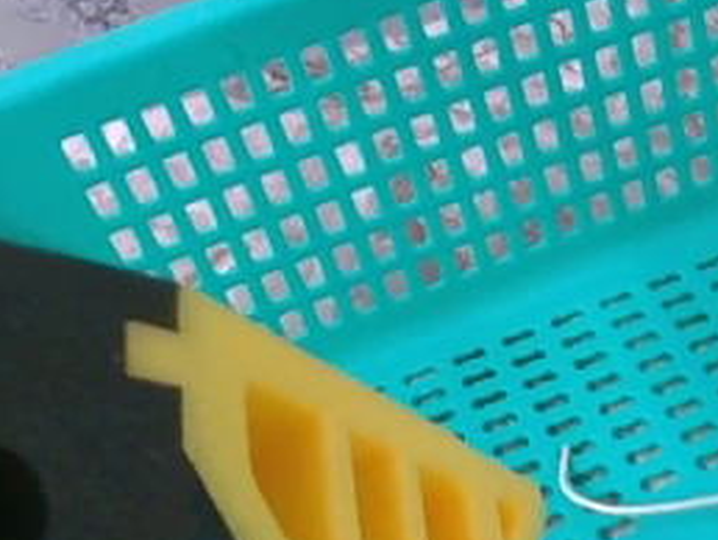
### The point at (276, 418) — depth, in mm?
approx. 77 mm

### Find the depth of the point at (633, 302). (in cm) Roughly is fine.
approx. 31 cm

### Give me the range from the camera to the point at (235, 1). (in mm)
approx. 275 mm

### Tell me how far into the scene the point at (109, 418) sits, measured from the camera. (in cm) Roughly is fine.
approx. 6 cm

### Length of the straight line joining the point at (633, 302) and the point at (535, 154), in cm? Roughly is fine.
approx. 5 cm

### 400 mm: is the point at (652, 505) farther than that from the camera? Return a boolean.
false

